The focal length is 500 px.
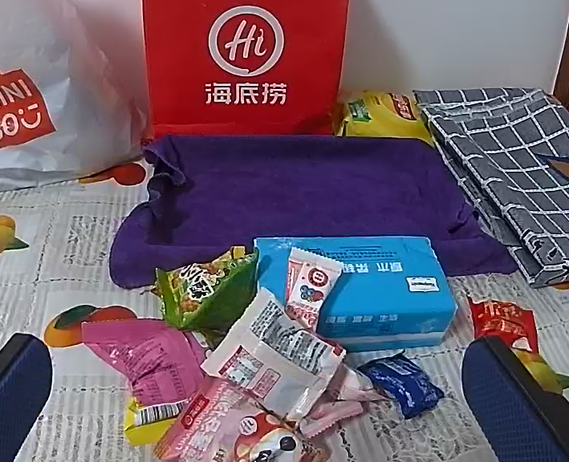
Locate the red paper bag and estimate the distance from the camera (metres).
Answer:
[247,34], 0.513 metres

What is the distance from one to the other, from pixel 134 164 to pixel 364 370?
38.5 cm

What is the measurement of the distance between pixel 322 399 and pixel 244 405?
63 mm

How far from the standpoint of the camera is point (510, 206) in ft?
1.601

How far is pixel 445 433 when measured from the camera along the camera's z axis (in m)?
0.332

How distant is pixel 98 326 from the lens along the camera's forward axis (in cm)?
32.6

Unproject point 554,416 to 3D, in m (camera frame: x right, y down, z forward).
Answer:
(0.050, 0.035, 0.077)

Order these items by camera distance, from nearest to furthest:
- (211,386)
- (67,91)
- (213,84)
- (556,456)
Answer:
(556,456), (211,386), (67,91), (213,84)

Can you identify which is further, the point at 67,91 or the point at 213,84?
the point at 213,84

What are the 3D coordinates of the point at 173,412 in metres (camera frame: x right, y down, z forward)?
(-0.072, 0.121, 0.306)

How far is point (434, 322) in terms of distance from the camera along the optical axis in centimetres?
37.4

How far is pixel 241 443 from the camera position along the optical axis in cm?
27.9

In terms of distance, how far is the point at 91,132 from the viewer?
20.51 inches

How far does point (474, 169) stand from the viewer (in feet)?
1.745

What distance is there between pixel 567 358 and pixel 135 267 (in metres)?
0.404

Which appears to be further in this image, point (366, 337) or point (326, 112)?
point (326, 112)

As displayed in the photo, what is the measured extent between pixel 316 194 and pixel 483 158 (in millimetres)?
204

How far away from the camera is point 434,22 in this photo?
2.181ft
